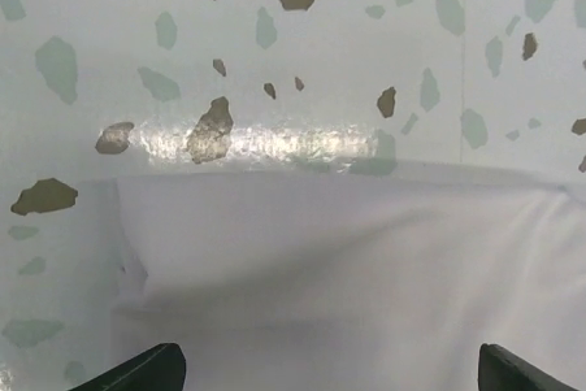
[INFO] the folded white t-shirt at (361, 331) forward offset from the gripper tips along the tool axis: 0.05 meters.
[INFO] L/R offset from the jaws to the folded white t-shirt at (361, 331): Right by 0.01 meters.
